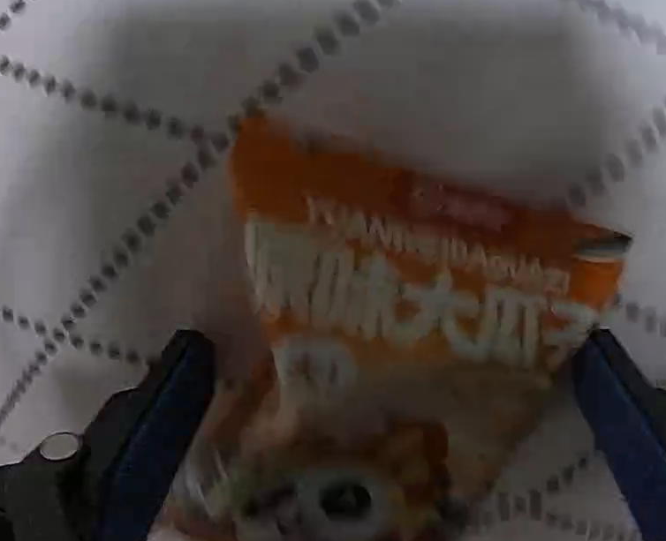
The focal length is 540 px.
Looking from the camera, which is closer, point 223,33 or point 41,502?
point 41,502

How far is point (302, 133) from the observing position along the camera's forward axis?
0.302 feet

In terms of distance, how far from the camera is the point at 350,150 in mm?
92

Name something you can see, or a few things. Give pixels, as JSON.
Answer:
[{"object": "orange snack packet", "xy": [413, 311]}]

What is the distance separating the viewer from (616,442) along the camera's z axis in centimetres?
8.3

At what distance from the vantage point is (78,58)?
0.096 metres

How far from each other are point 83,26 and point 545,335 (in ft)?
0.357

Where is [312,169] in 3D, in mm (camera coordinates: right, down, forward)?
(-4, -17, 93)

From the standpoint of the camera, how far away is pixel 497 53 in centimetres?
8.3

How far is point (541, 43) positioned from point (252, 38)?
1.98 inches

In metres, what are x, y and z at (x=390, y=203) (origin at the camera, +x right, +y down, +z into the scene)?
(0.010, -0.012, 0.093)

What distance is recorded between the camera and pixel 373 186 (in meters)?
0.093

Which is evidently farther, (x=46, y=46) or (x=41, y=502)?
(x=46, y=46)

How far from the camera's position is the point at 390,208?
94 millimetres

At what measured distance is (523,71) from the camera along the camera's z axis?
0.084 metres

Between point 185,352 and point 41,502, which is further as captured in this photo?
point 185,352

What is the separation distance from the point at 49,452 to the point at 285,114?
0.071m
